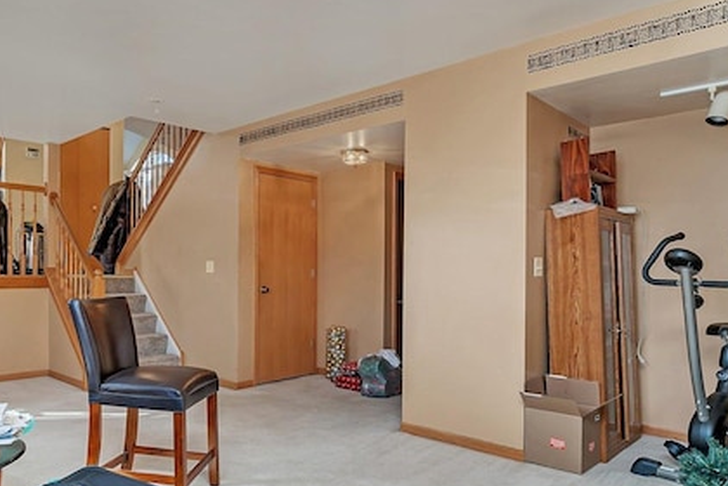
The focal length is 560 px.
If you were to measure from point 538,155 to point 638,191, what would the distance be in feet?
3.38

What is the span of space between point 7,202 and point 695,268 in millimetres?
6173

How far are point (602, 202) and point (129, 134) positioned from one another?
6.70 m

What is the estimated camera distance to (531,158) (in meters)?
3.58

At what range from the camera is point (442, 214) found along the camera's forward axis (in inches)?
152

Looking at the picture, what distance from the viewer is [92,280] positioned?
16.2 ft

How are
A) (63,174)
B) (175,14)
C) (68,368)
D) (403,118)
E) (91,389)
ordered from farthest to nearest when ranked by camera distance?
(63,174) > (68,368) > (403,118) > (175,14) > (91,389)

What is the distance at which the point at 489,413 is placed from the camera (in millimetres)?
3610

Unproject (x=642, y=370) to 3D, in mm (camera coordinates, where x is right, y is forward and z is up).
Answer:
(1910, 4171, -895)

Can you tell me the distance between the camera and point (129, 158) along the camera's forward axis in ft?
25.8

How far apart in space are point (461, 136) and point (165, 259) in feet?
11.8

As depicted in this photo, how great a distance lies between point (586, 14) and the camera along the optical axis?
317 cm

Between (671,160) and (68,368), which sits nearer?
(671,160)

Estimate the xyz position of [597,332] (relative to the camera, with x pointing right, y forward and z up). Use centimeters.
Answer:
(139, 360, -55)

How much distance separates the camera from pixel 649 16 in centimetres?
314

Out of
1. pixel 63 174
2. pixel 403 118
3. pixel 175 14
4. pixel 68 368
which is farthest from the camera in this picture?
pixel 63 174

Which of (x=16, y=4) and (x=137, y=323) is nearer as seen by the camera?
(x=16, y=4)

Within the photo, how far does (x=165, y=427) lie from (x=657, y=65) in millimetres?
3764

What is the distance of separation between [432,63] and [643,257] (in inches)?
80.1

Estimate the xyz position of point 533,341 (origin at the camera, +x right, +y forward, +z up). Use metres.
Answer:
(1.03, 3.63, -0.61)

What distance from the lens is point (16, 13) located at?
2.72m

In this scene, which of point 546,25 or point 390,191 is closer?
point 546,25

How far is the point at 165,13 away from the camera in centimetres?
283
